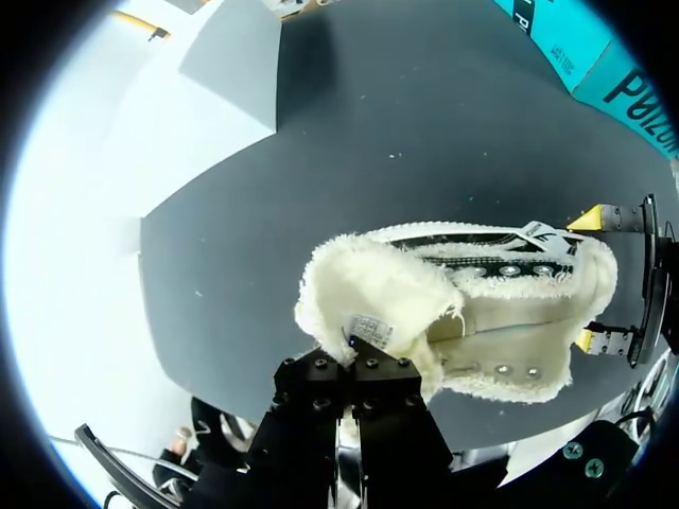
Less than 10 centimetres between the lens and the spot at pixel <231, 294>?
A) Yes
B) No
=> B)
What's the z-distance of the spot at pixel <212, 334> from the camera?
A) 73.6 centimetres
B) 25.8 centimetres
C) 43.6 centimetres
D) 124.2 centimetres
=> B)
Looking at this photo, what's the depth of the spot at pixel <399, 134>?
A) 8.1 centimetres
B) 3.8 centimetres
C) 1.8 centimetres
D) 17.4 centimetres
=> D)
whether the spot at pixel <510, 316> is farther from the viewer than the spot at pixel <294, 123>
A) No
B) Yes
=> A)
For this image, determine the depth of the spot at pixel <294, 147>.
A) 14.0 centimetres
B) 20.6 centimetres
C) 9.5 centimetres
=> B)
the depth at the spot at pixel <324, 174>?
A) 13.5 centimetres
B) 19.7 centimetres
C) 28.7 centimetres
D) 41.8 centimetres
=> B)
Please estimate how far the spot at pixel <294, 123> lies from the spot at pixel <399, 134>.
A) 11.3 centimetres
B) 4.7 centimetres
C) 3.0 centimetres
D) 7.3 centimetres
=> A)
